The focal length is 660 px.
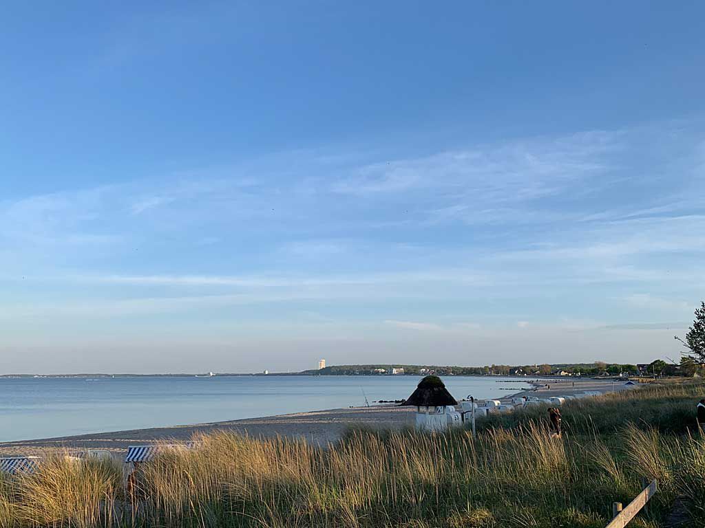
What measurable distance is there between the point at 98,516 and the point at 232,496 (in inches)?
51.5

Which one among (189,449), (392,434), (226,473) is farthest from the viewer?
(392,434)

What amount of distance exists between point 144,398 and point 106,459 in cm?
6795

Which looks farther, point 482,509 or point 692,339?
point 692,339

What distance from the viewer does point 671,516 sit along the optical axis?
5.70 meters

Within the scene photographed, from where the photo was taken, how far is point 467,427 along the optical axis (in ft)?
46.3

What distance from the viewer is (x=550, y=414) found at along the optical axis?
12156 mm

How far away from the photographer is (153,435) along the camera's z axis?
25500 mm

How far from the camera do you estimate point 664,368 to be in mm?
64062

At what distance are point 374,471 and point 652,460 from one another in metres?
2.94

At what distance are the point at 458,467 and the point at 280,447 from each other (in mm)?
2469

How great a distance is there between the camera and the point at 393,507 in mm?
6223

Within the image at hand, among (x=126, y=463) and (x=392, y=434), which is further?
(x=392, y=434)

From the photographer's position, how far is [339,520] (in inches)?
228

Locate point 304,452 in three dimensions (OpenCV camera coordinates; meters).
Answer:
(-0.63, 2.48, 8.62)

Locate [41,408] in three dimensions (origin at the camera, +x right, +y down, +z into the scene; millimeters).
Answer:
(-25498, 11888, 53812)

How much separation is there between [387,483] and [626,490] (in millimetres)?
2353

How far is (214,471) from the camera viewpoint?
7.68 meters

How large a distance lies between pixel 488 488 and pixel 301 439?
615cm

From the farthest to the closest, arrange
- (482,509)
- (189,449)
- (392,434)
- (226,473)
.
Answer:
(392,434)
(189,449)
(226,473)
(482,509)

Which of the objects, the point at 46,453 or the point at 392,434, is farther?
the point at 392,434

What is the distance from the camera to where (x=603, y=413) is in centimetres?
1482

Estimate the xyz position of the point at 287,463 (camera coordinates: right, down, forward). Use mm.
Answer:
(-829, 2540, 8359)
